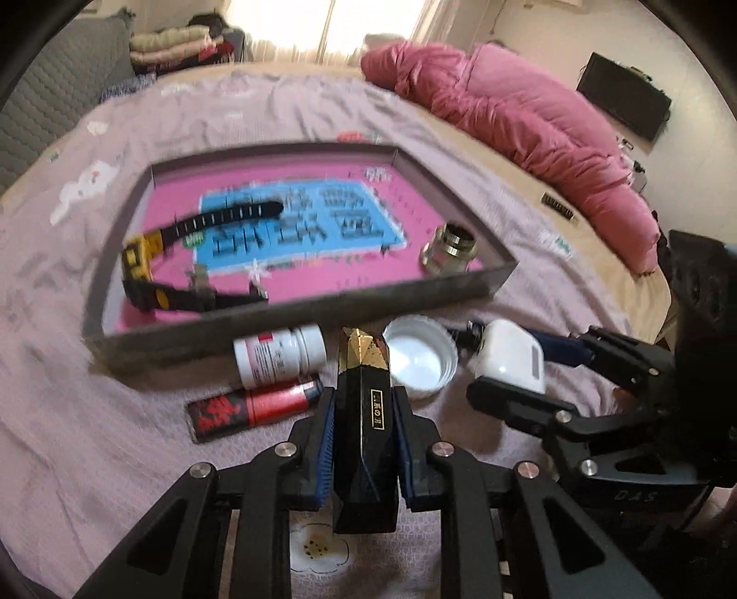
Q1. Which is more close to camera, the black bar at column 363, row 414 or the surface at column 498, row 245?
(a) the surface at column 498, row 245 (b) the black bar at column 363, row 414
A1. b

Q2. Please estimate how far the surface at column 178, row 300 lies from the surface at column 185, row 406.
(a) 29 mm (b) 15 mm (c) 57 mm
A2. c

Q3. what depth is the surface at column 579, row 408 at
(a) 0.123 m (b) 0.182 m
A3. b

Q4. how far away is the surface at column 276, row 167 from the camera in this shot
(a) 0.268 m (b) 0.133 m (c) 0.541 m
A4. a

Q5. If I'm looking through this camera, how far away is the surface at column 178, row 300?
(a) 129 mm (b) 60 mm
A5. a

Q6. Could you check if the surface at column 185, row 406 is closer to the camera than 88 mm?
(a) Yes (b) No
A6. b

